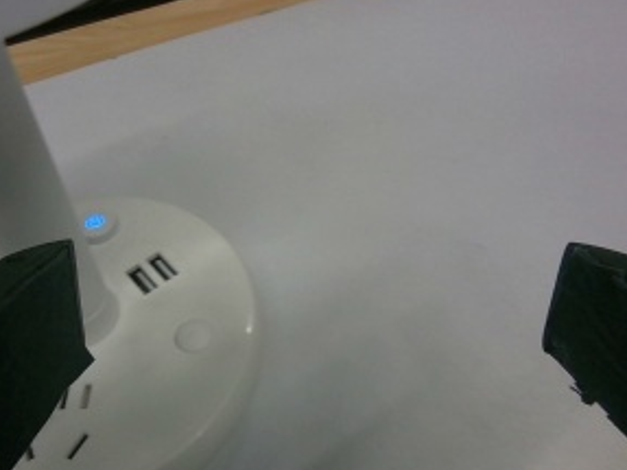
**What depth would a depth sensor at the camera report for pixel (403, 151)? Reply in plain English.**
Pixel (403, 151) is at a depth of 26.9 centimeters.

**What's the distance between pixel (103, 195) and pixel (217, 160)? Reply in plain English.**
The distance of pixel (103, 195) from pixel (217, 160) is about 6.1 centimeters.

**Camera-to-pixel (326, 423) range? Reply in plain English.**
The depth at pixel (326, 423) is 16.8 centimeters.

